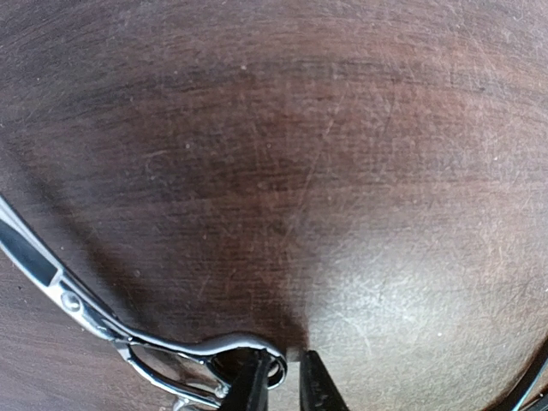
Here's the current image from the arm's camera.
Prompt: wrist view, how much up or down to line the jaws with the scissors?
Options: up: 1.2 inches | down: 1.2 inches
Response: up: 1.2 inches

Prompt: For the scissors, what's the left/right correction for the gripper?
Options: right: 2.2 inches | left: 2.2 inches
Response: left: 2.2 inches

